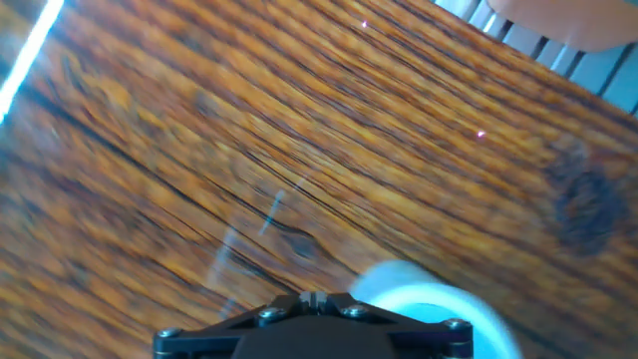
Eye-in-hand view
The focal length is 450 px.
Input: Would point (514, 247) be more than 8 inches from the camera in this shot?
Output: yes
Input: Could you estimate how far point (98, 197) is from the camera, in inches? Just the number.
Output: 18
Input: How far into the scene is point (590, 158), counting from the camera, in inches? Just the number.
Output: 18
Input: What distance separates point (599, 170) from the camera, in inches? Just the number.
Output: 18
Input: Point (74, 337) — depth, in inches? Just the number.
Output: 19
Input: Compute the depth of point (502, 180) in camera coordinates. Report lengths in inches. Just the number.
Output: 18
